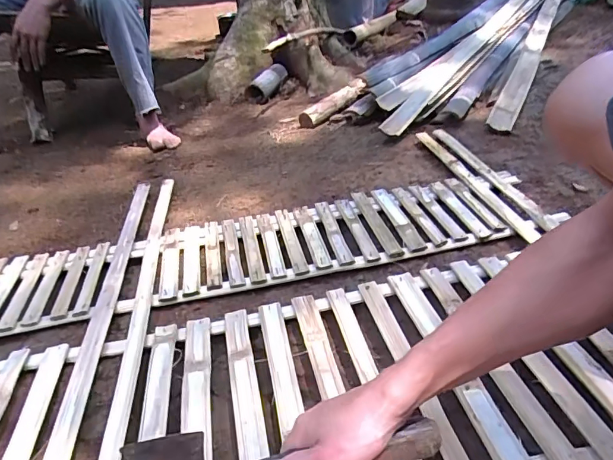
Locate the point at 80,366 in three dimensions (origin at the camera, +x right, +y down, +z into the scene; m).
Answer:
(-0.309, 0.188, 0.615)

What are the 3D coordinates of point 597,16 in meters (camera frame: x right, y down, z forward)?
(1.232, -0.899, 2.013)

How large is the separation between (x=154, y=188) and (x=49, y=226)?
247mm

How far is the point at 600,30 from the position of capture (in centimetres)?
183.9

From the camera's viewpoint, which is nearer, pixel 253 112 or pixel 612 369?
pixel 612 369

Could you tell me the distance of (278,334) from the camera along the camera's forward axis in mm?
643

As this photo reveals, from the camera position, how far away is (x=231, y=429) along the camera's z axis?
1.825 feet

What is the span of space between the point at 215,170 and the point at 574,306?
3.207 feet

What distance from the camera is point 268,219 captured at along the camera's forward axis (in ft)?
2.97

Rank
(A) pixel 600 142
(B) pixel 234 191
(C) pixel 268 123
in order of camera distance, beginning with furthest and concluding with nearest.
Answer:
(C) pixel 268 123, (B) pixel 234 191, (A) pixel 600 142

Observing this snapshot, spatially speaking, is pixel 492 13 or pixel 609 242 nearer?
pixel 609 242

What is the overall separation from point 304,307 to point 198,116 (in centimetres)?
120.5

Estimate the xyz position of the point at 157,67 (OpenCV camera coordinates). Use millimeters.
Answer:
(-785, -847, 2450)

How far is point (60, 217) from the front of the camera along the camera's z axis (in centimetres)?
107.9

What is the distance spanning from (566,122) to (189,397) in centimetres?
52.3

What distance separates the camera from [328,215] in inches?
35.03

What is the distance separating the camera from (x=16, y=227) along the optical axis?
1039 millimetres

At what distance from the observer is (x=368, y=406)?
38.2cm

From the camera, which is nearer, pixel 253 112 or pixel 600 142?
pixel 600 142

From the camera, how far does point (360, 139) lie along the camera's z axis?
1.25 metres

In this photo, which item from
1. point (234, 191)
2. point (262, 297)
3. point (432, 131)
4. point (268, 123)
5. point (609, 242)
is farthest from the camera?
point (268, 123)

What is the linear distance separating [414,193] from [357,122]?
52.8 centimetres

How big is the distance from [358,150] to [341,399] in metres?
0.87
